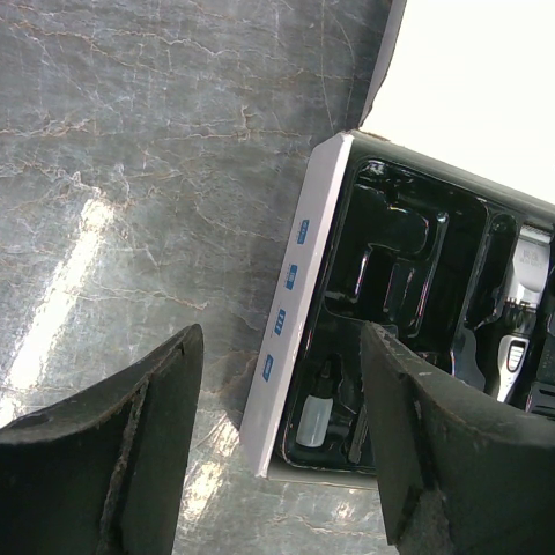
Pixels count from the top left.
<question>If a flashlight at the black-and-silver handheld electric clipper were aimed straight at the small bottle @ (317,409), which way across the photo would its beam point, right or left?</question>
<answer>left</answer>
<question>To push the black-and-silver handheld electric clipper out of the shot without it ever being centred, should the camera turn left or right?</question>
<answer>left</answer>
